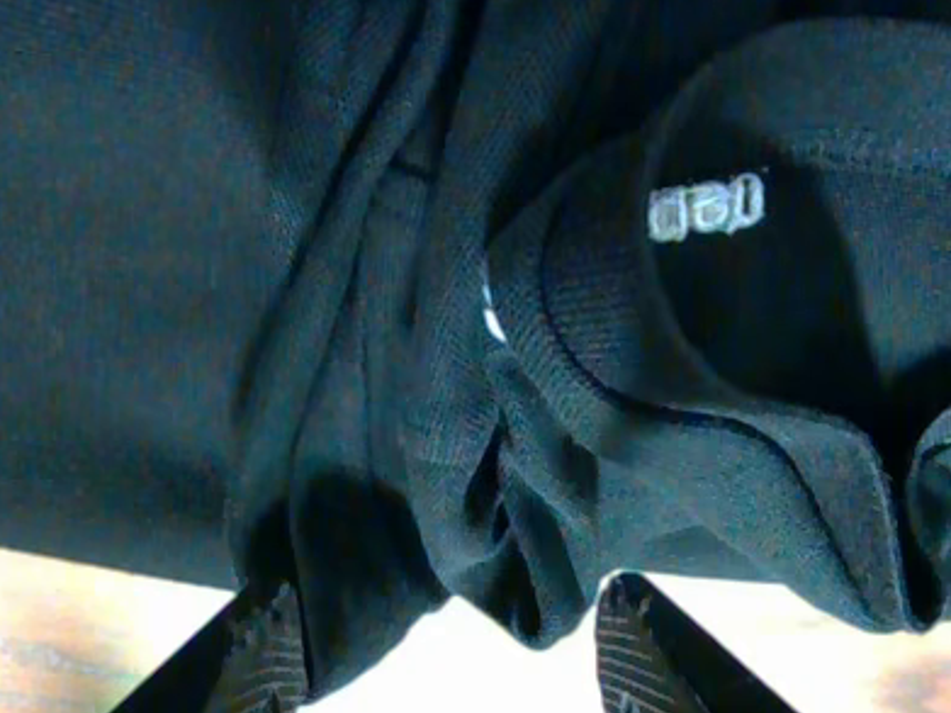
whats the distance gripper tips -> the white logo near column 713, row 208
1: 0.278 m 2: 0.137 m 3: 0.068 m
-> 3
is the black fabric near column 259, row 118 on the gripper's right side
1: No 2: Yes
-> 1
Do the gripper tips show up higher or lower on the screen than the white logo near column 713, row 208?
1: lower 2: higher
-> 1
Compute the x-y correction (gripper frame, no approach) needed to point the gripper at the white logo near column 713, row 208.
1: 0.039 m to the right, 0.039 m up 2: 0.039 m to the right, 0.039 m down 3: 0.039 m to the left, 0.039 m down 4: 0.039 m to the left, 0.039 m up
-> 1
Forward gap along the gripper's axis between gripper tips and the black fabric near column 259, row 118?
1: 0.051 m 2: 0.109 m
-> 1
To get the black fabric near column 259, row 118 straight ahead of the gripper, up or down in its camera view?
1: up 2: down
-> 1
